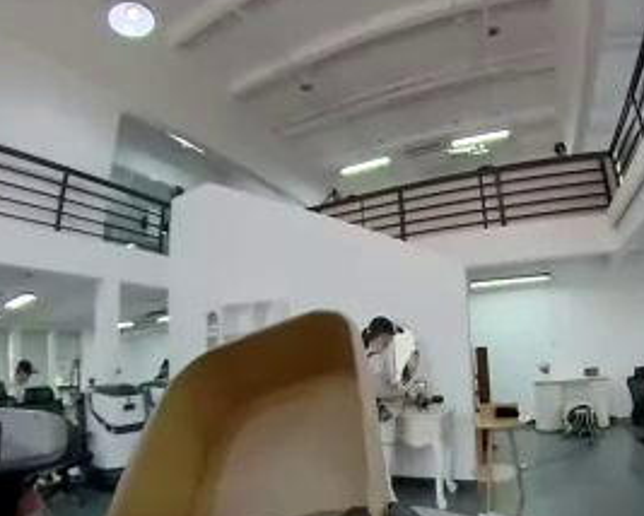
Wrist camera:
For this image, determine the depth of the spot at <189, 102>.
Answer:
Around 6.35 meters.
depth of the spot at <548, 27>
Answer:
Around 4.97 meters.
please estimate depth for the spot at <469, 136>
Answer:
Around 7.25 meters.
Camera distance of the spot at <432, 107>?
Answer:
Around 7.15 meters.
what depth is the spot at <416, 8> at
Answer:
Around 5.23 meters.
